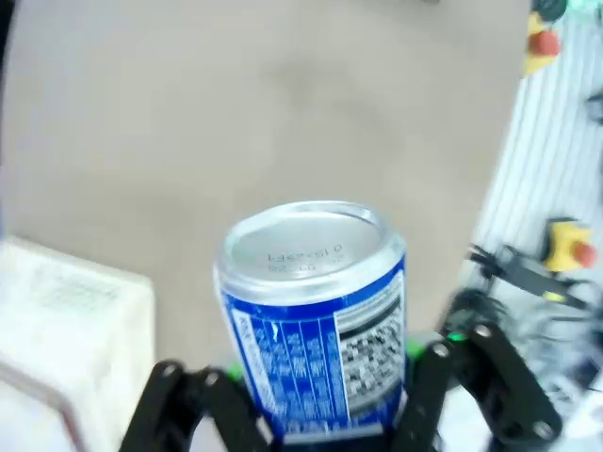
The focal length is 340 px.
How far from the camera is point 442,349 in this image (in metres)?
0.103

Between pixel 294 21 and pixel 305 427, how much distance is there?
31.1cm

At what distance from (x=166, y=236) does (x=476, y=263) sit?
1.516 ft

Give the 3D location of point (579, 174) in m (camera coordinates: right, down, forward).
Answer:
(0.480, -0.100, 0.450)

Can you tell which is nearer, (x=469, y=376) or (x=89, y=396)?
(x=469, y=376)

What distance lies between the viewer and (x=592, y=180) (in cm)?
45.2

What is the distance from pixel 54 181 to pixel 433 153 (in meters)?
0.421

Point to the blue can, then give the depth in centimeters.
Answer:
(316, 321), 8.3 centimeters

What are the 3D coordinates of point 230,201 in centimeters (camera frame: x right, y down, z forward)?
(-7.3, -3.0, 33.5)

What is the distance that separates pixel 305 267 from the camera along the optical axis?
0.088 m

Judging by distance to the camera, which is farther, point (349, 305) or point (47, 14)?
point (47, 14)

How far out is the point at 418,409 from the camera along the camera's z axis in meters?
0.081

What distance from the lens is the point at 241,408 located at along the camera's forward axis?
9.3 centimetres

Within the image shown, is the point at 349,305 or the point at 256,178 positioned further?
the point at 256,178

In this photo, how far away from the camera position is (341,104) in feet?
0.993

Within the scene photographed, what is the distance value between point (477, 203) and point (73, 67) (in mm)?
465

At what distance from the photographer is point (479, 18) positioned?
26.5cm

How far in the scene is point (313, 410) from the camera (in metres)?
0.093
